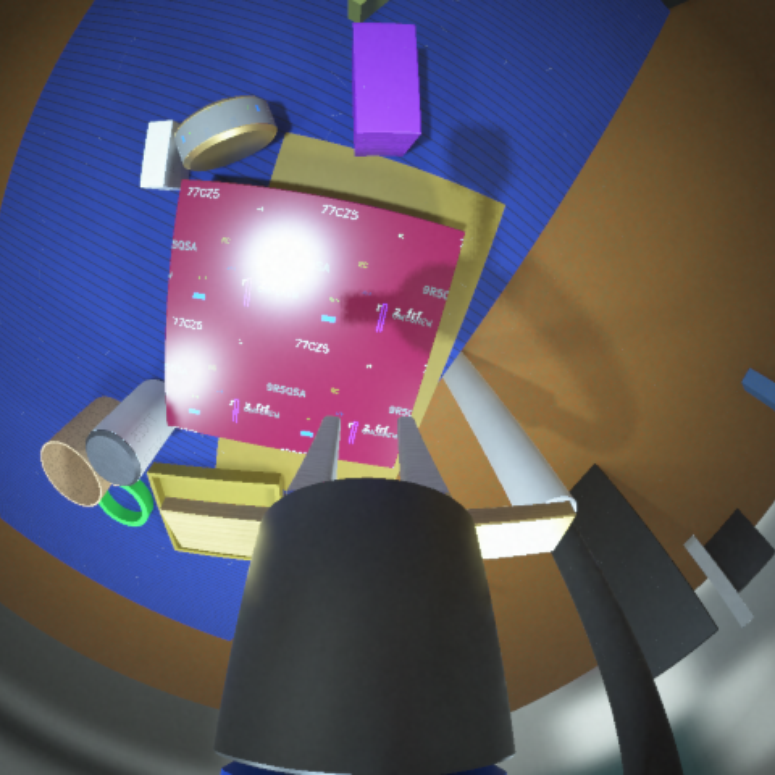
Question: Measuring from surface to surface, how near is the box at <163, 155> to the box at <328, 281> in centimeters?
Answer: 2.3

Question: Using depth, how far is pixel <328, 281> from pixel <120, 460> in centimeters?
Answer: 25.0

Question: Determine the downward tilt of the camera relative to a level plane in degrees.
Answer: 64

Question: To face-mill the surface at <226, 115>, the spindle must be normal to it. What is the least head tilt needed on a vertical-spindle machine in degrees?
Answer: 20

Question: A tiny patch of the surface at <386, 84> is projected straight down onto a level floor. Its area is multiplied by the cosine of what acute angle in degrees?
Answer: 0

